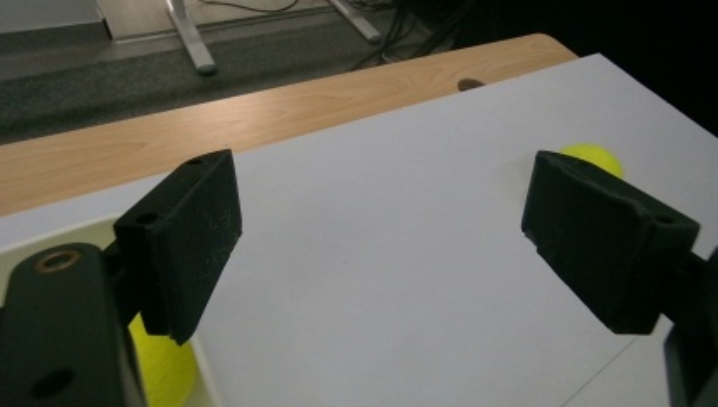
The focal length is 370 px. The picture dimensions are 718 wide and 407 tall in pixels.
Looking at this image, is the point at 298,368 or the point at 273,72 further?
the point at 273,72

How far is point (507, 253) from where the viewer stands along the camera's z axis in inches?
12.61

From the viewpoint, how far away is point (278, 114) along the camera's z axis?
410mm

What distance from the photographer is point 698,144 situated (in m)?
0.48

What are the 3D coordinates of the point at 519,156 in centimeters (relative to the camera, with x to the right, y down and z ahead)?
(17.5, -5.1, 40.2)

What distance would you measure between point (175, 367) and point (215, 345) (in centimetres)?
6.4

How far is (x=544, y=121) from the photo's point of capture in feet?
1.48

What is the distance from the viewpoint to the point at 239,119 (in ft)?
1.30

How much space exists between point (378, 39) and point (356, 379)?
1.80 meters

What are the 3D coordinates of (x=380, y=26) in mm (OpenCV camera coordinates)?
(112, -931, 1923)

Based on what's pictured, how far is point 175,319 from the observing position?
74 millimetres

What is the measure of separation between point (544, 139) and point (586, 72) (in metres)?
0.21

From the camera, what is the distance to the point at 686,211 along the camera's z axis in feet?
1.30

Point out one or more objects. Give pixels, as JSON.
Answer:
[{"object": "bin", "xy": [51, 243]}, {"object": "ball", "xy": [595, 156]}]

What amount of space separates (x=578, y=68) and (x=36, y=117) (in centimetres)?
152.4

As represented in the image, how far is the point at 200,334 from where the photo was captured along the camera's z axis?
24.3cm

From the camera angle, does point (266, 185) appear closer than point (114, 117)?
Yes

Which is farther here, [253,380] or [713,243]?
[713,243]
